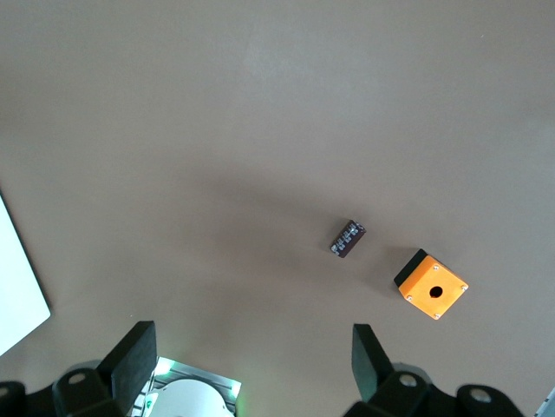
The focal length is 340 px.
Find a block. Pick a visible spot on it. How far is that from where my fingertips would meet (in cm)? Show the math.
Where the fingertips would meet: pixel (257, 332), depth ≈ 16.4 cm
Block: pixel (427, 282), depth ≈ 53.1 cm
Forward = object depth - fingertip depth = 53.1 - 16.4 = 36.7 cm
Right of the fingertips ≈ 24.5 cm
Down from the fingertips ≈ 5.6 cm
Straight-line distance = √(forward² + right² + down²) = √(36.7² + 24.5² + 5.6²) = 44.5 cm
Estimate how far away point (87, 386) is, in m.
0.103
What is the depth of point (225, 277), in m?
0.613
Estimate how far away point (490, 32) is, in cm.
49.2
